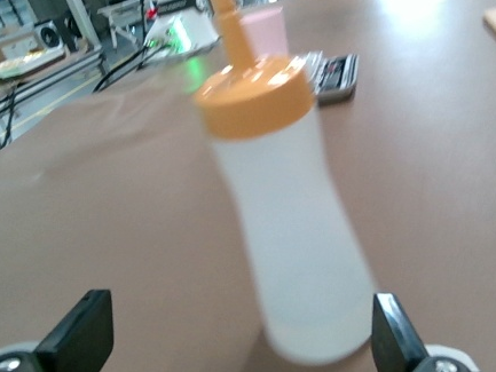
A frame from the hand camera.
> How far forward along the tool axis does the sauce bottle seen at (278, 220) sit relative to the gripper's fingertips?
4.4 cm
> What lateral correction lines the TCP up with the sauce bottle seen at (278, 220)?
right 1.3 cm
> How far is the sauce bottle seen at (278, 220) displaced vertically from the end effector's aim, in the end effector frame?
up 1.8 cm
